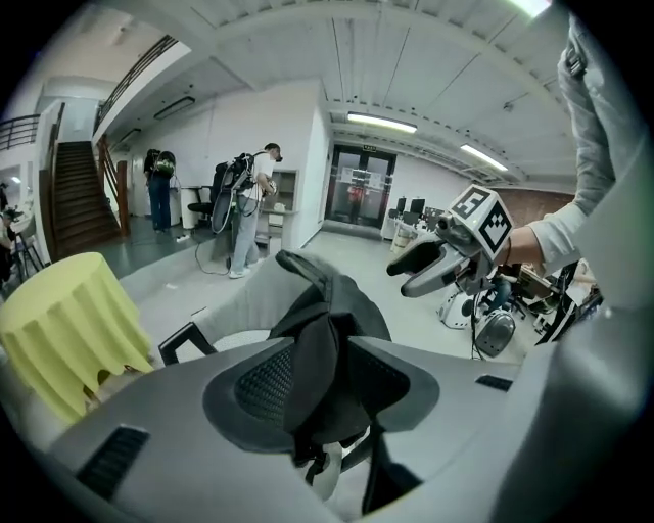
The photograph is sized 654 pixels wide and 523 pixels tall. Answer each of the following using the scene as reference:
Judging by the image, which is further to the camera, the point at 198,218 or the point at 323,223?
the point at 323,223

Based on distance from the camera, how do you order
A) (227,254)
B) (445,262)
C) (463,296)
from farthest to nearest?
(227,254) > (463,296) > (445,262)

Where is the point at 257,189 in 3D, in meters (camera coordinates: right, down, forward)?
(-0.705, -0.749, 1.444)

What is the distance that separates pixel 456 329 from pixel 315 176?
3159 millimetres

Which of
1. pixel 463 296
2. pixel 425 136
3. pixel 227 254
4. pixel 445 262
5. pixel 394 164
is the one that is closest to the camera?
pixel 445 262

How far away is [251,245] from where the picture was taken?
5.833 ft

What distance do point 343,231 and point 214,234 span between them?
11.575ft

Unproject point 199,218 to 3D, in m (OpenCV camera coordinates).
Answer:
(-2.319, -0.807, 2.350)

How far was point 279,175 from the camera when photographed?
6.756 feet

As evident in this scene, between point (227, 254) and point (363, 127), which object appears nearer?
point (227, 254)

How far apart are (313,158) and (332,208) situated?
2.46m

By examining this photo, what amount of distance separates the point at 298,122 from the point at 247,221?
1698 millimetres

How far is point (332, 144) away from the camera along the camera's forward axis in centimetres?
361.4

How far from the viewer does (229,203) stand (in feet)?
4.68

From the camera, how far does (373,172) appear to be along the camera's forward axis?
4.11 meters

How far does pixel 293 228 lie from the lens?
2.38 metres

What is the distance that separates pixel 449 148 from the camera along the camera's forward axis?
2688 millimetres

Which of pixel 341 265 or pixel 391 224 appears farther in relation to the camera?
pixel 391 224

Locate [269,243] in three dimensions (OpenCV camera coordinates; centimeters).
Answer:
(-80.6, -25.9, 215.5)

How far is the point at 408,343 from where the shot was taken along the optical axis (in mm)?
1135

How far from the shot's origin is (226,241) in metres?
2.18

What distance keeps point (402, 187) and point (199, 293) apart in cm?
517.6

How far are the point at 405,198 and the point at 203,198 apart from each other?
172.24 inches
